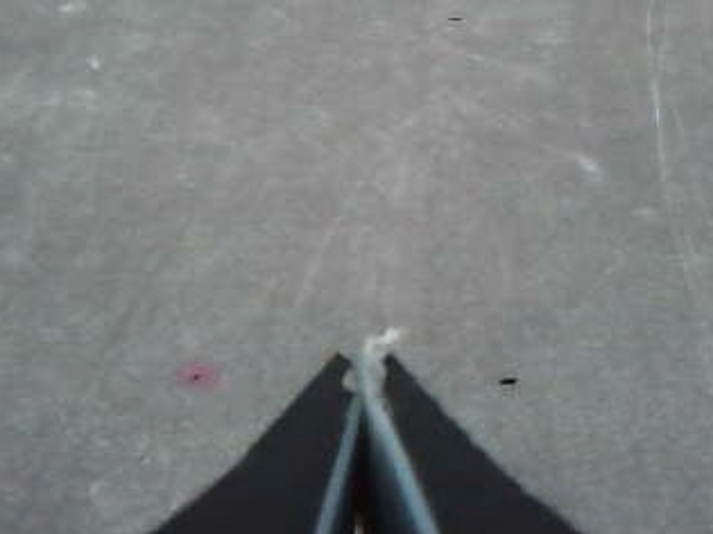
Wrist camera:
### I want the depth gap: how far behind the point at x=209, y=288 is the point at x=553, y=1? (in mm) Return JSON.
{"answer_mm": 174}

### Quick one: the point at x=388, y=340 or the point at x=48, y=173, which is farther out from the camera? Return JSON.
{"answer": "point at x=48, y=173"}

### Looking at this photo, what's the depth of the point at x=313, y=385? (in mm) Return JSON.
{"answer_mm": 117}

### What's the range from the camera to the point at x=157, y=118? (in mm) Return JSON.
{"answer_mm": 405}

### How far off is the point at x=553, y=1 from the point at x=634, y=505? (in mm) Return JSON.
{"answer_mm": 306}

